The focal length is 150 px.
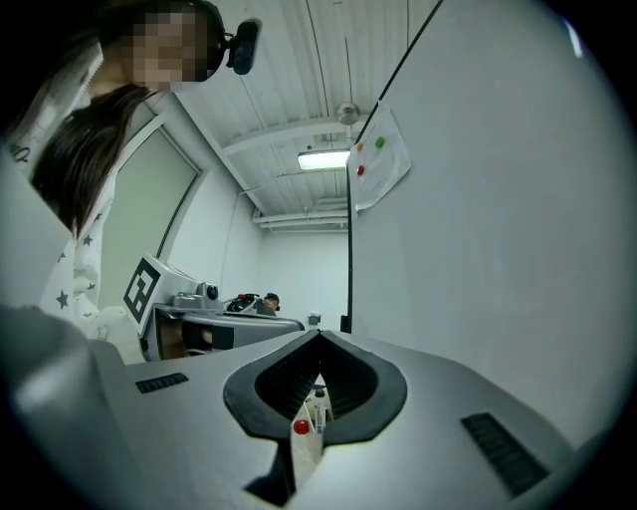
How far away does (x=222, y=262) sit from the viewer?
5.632 ft

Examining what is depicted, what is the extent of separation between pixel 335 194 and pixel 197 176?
1.848 m

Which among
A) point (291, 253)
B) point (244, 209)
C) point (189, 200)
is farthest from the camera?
point (291, 253)

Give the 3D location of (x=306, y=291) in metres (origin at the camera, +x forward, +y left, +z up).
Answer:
(2.242, 0.205, -0.574)

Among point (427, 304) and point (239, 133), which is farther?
point (239, 133)

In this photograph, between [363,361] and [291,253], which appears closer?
[363,361]

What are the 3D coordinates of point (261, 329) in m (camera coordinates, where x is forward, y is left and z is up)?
(0.110, 0.047, -0.061)

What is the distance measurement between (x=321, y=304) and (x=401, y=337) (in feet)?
6.791

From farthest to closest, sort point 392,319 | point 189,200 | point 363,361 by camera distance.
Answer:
point 189,200, point 392,319, point 363,361

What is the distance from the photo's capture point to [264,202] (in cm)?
233.0

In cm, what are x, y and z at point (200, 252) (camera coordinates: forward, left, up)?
(140.5, 130.9, 1.2)

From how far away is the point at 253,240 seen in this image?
2.330 metres

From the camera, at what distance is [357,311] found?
1.057ft

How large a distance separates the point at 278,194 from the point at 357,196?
2049 mm

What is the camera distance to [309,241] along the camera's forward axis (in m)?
2.478

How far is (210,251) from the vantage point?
5.046 ft

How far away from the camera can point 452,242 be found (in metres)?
0.141

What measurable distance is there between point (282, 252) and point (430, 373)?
2.528 m

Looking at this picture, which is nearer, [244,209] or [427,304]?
[427,304]

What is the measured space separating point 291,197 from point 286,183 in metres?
0.267

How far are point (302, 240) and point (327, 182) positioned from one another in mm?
1020

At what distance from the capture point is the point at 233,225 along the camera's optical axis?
1885 millimetres

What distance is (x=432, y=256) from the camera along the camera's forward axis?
0.548 feet
